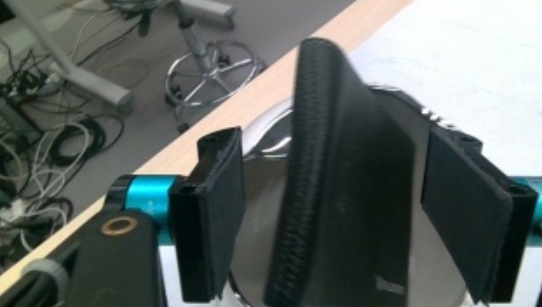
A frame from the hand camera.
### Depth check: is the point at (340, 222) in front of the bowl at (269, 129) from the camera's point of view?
Yes

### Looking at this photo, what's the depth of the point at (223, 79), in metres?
About 1.296 metres

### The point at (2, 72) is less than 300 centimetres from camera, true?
Yes

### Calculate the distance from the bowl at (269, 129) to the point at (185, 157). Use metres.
About 0.202 metres

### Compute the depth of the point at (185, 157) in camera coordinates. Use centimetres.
About 35.2 centimetres

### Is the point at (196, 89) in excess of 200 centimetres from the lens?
No

